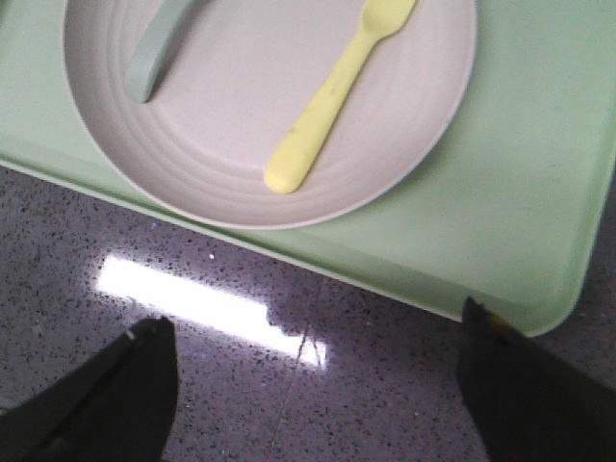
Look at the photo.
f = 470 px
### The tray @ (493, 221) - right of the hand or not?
Yep

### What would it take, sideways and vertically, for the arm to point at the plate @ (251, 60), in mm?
left 36 and up 60

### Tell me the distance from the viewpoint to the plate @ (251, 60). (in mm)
283

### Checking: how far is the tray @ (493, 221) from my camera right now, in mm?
262

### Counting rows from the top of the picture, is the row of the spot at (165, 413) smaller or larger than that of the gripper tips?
Larger

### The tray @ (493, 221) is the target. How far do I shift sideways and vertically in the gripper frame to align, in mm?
right 99 and down 22

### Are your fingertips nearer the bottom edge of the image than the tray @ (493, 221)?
Yep

